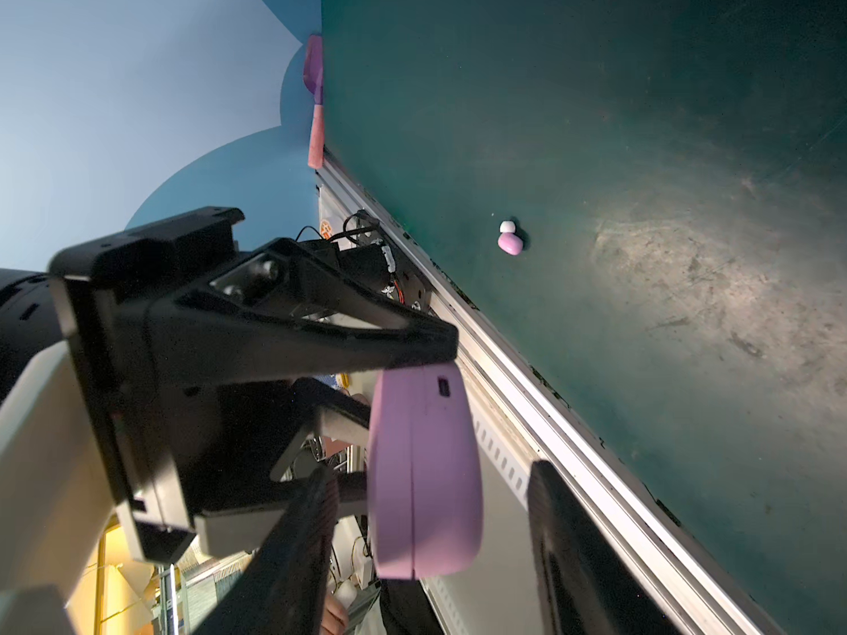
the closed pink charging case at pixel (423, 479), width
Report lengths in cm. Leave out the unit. 2.8
